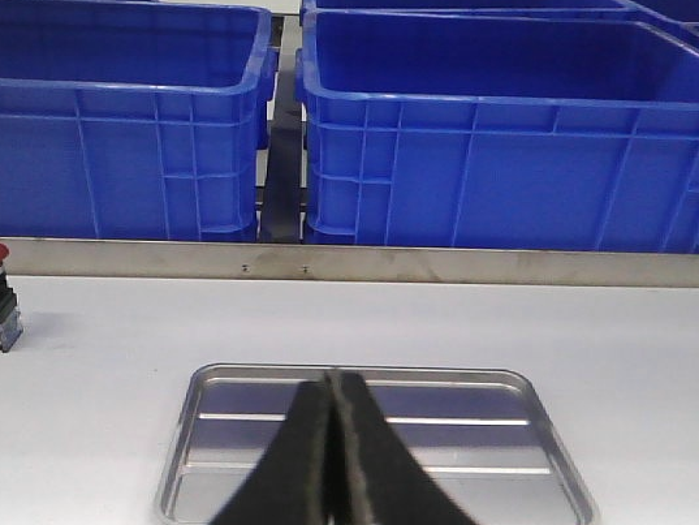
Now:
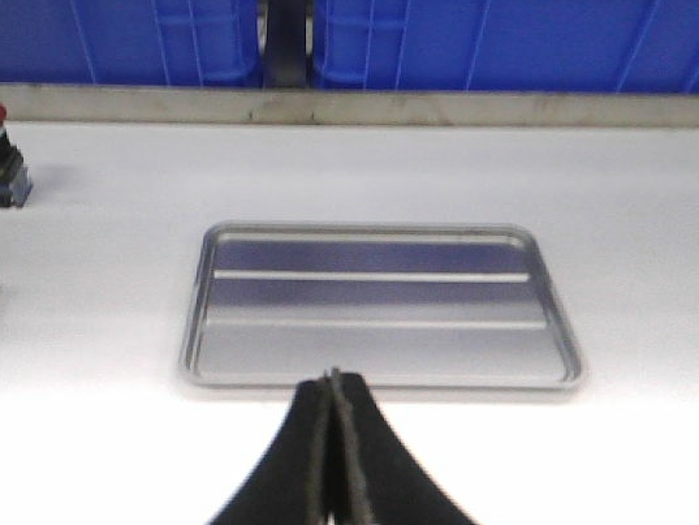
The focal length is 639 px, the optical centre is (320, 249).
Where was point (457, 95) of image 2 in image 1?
[444, 251]
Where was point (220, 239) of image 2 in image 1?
[208, 382]
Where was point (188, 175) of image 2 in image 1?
[179, 321]
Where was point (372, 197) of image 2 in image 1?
[364, 343]
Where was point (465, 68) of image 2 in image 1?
[450, 225]
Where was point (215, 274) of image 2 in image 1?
[200, 417]
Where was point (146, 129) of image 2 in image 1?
[142, 280]
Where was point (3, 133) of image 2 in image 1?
[1, 272]
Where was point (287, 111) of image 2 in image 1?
[280, 264]
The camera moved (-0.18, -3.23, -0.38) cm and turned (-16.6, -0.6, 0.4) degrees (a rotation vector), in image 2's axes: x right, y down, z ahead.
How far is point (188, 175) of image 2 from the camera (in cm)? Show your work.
Same point in image 1: (179, 321)
Lens distortion: small
Without the rotation = (179, 321) rotated by (16.6, 0.6, -0.4) degrees = (185, 135)
Disparity in y = 135 - 175 = -40 px
Pixels from centre = 135 - 249 = -114 px
Depth = (focal length · move down - pixels from centre · move ahead) / disparity = (639 · (-3.23) - (-114) · (-0.38)) / (-40) = (-2063.97 - 43.32) / (-40) = -2107.29 / (-40) = 52.7 cm
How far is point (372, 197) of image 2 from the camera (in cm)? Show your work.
Same point in image 1: (364, 343)
Lens distortion: small
Without the rotation = (364, 343) rotated by (16.6, 0.6, -0.4) degrees = (371, 156)
Disparity in y = 156 - 197 = -41 px
Pixels from centre = 156 - 249 = -93 px
Depth = (focal length · move down - pixels from centre · move ahead) / disparity = (639 · (-3.23) - (-93) · (-0.38)) / (-41) = (-2063.97 - 35.34) / (-41) = -2099.31 / (-41) = 51.2 cm
